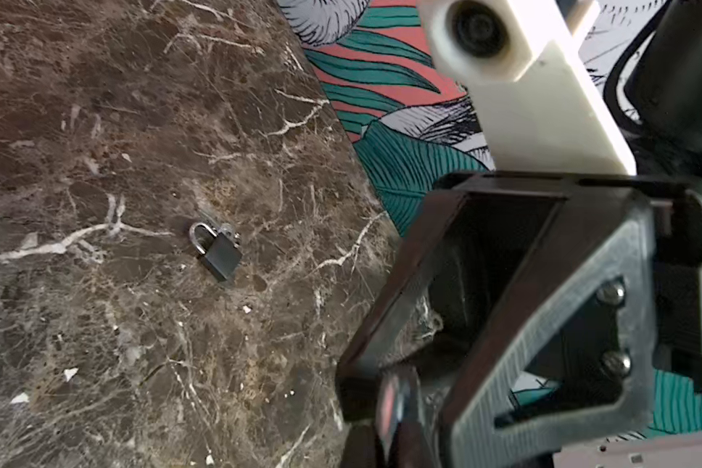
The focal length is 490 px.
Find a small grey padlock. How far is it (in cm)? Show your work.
Position in the image: (217, 251)
Edges: (200, 220), (233, 277)
Size in the image = sqrt((233 - 200)**2 + (277 - 220)**2) = 66 px
Real size ~ 5.6 cm
Depth = focal length * real size / size in the image = 490 * 5.6 / 66 = 41.6 cm
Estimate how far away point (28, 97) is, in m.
0.36
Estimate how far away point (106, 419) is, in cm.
30.6
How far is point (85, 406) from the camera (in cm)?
30.0
